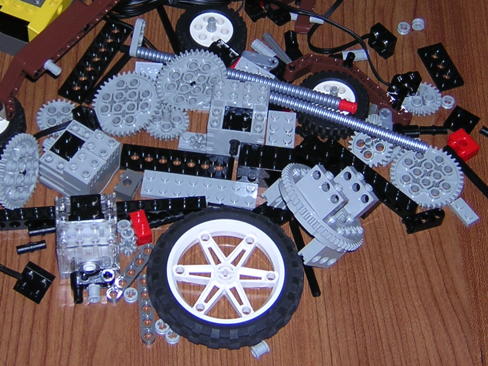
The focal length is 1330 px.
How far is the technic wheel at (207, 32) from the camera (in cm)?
79.8
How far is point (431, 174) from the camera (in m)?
0.747
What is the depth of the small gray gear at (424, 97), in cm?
78.3
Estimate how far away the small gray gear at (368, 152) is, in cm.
76.0
